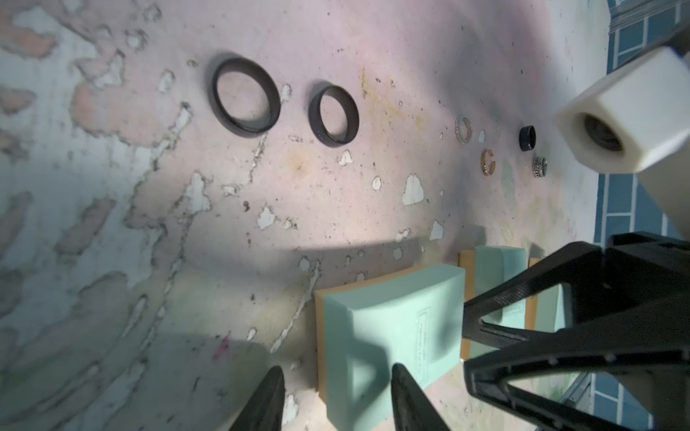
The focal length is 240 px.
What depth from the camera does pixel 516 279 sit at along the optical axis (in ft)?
0.467

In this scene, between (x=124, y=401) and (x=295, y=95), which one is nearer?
(x=124, y=401)

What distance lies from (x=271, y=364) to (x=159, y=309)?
0.149 feet

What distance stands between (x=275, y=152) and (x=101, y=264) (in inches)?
2.45

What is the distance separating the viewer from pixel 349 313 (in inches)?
3.39

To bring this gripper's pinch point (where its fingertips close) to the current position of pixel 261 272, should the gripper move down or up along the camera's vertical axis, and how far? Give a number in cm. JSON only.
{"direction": "up", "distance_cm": 3.5}

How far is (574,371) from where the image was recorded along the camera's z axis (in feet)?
0.344

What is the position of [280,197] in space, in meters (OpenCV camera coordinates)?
(-0.023, -0.013, 0.097)

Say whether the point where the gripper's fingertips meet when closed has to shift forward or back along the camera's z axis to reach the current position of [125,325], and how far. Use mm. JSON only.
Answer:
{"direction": "back", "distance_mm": 25}

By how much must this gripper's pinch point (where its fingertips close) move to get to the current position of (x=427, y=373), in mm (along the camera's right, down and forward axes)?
(42, 12, 18)

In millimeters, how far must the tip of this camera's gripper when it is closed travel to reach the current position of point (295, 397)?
26

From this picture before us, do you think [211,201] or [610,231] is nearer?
[211,201]

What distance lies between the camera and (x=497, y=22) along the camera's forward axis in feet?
0.665

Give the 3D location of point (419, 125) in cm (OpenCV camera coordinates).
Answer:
(5.0, -6.0, 14.7)

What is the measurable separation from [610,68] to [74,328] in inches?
36.09

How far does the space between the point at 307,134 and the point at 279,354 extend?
8.7 cm

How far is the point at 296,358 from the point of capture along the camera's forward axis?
104 mm

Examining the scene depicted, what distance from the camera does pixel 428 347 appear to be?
0.362ft

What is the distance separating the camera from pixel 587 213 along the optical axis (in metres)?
0.455

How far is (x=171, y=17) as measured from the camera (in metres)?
0.074

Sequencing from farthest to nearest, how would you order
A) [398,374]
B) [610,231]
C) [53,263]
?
1. [610,231]
2. [398,374]
3. [53,263]

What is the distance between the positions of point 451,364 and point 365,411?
0.204 ft

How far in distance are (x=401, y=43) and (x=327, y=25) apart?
0.050 meters

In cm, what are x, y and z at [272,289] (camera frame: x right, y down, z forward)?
(-2.6, 2.2, 9.6)

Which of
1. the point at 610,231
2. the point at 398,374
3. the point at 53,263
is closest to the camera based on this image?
the point at 53,263

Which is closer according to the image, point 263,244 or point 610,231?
point 263,244

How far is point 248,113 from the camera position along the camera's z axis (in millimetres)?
88
